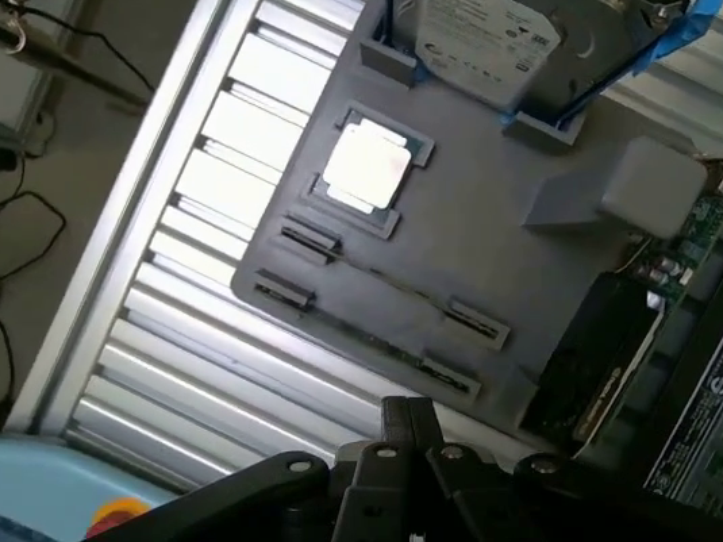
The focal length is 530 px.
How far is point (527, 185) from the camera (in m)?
0.318
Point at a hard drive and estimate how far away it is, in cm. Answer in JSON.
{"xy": [527, 15], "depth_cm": 20.3}
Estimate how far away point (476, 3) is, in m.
0.213
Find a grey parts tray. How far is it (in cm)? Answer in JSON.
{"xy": [426, 283], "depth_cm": 32.2}
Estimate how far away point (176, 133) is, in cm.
33.4
